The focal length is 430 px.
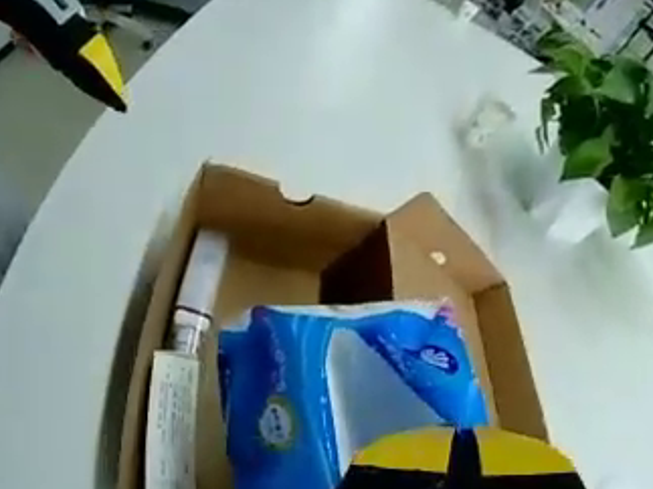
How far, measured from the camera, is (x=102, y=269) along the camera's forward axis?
31.3 cm

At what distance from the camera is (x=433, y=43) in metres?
1.007

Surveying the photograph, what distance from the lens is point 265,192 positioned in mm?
319

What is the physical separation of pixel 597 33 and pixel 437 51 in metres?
5.812

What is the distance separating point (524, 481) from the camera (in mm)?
72

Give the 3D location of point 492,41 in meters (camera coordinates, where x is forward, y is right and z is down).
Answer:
(1.362, 0.570, -0.760)

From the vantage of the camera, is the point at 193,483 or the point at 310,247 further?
the point at 310,247

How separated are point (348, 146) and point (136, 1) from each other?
216.2 centimetres

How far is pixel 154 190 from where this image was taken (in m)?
0.381

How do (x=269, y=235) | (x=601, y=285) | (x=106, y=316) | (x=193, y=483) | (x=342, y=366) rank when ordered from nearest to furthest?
(x=342, y=366) → (x=193, y=483) → (x=106, y=316) → (x=269, y=235) → (x=601, y=285)

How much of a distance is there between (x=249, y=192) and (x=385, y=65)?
1.857ft

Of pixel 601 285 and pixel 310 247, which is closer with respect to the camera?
pixel 310 247

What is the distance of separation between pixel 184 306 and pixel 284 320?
168mm

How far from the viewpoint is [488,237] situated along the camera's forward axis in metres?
0.533

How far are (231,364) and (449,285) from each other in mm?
271

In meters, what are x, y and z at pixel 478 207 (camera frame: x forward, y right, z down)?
(0.568, 0.211, -0.052)

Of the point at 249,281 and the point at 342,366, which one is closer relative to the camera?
the point at 342,366

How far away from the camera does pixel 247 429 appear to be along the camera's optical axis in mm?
129

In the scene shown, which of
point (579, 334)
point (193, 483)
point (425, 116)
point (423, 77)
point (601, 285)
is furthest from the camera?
point (423, 77)

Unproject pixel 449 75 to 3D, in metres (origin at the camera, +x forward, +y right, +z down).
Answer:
(0.888, 0.264, -0.387)

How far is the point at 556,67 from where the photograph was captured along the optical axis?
507 mm

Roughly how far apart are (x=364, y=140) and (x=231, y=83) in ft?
0.658

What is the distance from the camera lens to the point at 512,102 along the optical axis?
3.176 ft
